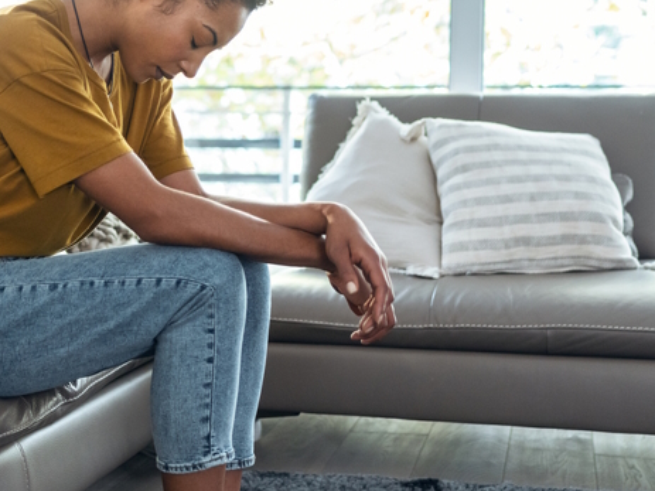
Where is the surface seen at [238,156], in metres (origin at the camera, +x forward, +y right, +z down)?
(4.49, -0.38, -0.38)

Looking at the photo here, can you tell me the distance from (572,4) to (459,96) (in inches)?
55.5

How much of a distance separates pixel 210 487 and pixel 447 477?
1014 millimetres

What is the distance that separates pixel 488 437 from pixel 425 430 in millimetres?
164

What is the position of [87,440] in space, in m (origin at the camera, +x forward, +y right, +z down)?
(1.76, -0.40, 0.33)

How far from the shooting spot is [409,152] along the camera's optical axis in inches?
108

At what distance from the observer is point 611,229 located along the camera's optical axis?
252 cm

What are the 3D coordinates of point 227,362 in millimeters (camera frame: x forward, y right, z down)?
(1388, -131, 153)

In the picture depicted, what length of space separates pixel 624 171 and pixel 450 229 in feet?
1.92

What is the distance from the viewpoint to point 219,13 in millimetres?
1445

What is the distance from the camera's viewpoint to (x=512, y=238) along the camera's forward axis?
96.4 inches

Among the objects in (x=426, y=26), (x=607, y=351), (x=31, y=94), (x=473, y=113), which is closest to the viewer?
(x=31, y=94)

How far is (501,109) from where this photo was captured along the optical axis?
2.90 metres

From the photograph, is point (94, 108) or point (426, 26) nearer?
point (94, 108)

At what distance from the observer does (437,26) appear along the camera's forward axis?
4642mm

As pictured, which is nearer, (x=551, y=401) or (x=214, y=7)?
(x=214, y=7)

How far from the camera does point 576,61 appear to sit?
4.16m

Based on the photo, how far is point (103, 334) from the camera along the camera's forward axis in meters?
1.37

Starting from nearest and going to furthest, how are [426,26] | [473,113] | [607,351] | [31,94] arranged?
[31,94] < [607,351] < [473,113] < [426,26]

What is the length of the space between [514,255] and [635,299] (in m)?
0.32

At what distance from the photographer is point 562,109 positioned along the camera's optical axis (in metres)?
2.89

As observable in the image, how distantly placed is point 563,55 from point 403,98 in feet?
4.62
